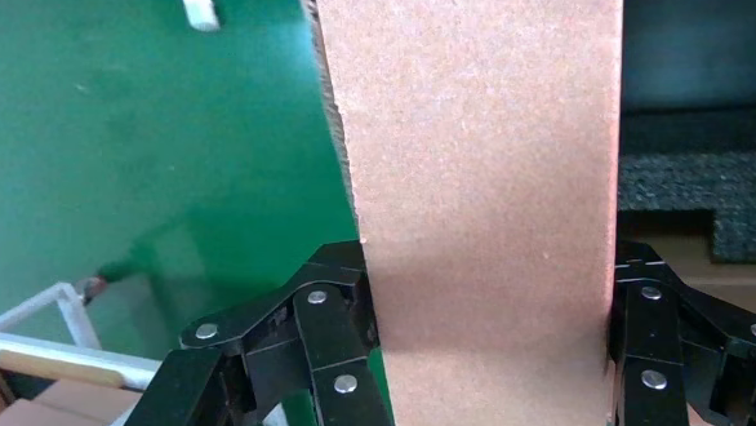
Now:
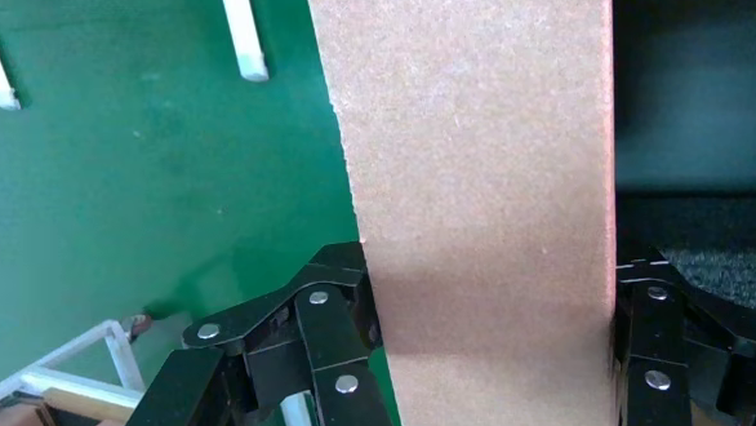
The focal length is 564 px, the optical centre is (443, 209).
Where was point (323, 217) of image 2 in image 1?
[285, 177]
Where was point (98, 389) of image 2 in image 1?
[52, 349]
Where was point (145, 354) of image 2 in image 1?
[101, 317]
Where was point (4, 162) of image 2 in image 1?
out of view
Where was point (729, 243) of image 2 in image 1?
[670, 146]
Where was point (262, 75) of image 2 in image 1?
[212, 24]
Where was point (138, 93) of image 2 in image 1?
[80, 45]
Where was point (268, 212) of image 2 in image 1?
[224, 168]
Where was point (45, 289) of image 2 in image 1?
out of view
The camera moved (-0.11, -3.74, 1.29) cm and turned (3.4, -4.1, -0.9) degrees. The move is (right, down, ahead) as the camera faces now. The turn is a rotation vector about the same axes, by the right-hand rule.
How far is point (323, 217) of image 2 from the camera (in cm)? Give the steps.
Match in image 1: (285, 177)
Lens distortion: small
Corrected for the turn = (285, 177) rotated by (-3.4, 4.1, 0.9) degrees = (328, 209)
Disparity in y = 209 − 217 = -8 px, too small to triangulate
Depth by eye ≈ 157.1 cm
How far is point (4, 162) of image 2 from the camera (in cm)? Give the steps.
Match in image 1: out of view, so can't triangulate
Depth by eye ≈ 205.7 cm
